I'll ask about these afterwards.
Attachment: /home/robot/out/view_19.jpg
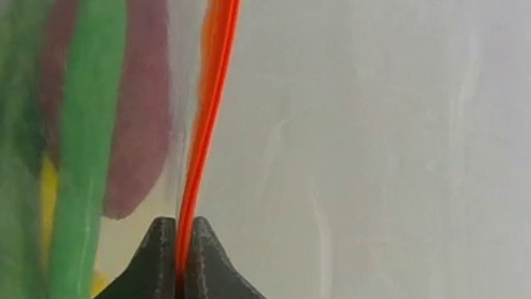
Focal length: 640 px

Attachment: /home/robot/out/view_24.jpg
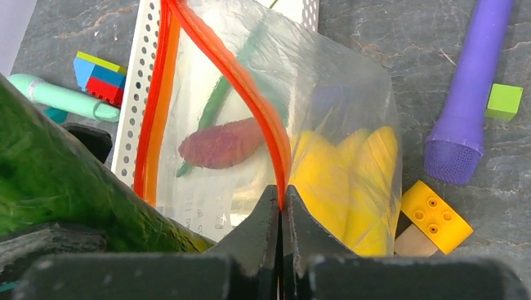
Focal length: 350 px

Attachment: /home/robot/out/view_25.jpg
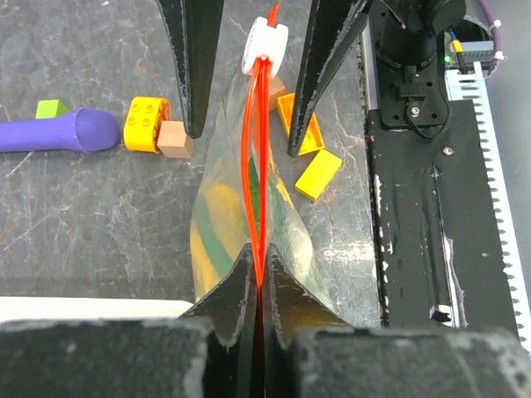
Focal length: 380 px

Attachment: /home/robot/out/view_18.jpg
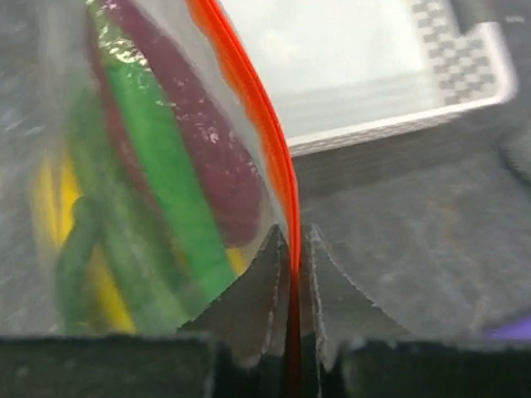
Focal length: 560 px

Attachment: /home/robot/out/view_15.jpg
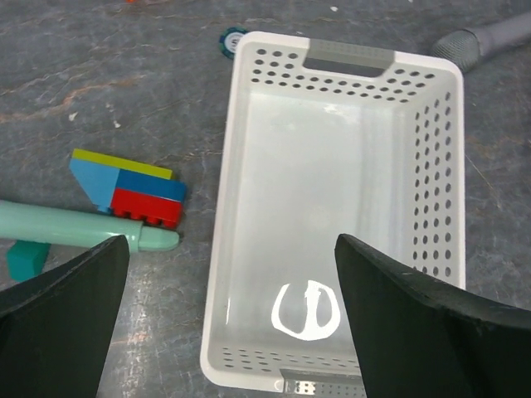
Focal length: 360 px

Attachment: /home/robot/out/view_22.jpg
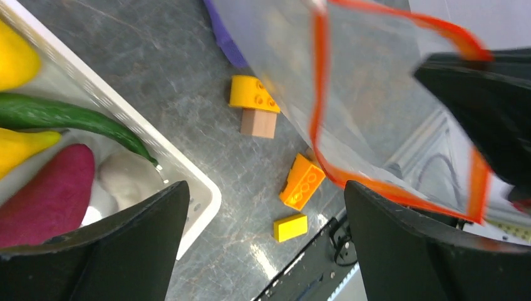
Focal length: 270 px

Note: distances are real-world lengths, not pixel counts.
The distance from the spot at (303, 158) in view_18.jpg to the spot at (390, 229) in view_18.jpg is 9.2cm.
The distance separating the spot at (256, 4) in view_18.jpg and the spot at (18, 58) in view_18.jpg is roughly 18.9cm.
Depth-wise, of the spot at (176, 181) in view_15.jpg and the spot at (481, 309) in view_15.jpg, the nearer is the spot at (481, 309) in view_15.jpg.
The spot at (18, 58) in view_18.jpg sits 41.1cm from the camera.
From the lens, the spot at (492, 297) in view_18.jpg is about 45.8cm away.
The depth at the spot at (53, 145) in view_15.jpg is 35.3cm.
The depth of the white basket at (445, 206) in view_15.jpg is 33.3cm.
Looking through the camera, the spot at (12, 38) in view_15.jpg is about 36.6cm away.
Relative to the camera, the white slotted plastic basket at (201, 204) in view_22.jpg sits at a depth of 23.5cm.
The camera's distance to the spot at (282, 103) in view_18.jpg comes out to 44.7cm.
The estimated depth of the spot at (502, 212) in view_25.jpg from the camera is 36.9cm.
